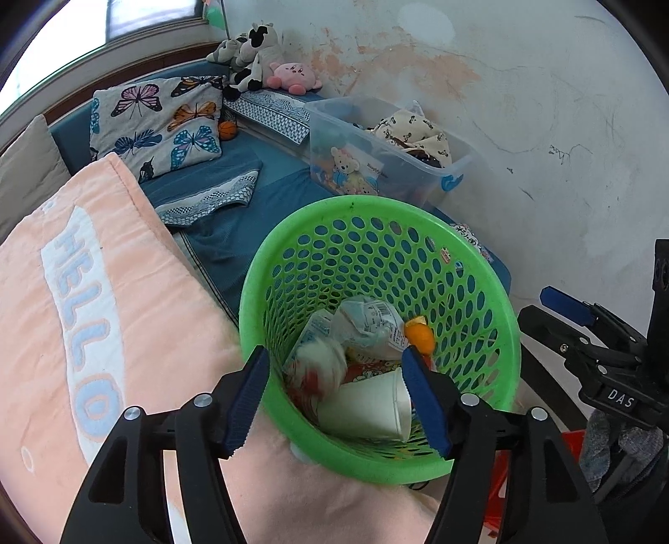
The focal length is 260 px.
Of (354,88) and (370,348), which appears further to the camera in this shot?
(354,88)

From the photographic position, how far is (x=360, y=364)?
303 mm

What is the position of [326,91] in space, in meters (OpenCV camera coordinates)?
(-0.030, -0.776, 0.826)

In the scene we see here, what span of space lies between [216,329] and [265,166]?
30.59 inches

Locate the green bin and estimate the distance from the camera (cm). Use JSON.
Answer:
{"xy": [503, 376], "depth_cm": 19.8}

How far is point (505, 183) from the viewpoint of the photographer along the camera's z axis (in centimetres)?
59.6

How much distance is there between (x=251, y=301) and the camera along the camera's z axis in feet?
0.574

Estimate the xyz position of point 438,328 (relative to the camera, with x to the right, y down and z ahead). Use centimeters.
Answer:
(14.2, 5.9, 32.6)

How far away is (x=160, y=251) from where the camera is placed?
198 millimetres

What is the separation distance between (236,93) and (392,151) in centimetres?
83.5

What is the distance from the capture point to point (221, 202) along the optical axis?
0.639 meters

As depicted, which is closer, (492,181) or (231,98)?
(492,181)

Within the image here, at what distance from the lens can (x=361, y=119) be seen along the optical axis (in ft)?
2.563

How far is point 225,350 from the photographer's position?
16.2 cm

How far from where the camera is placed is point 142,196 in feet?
0.789

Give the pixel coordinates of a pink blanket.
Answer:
(96, 301)

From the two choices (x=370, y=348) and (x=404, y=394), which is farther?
(x=370, y=348)

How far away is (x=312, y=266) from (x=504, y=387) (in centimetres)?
24.4

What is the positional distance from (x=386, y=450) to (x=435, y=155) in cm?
63.9
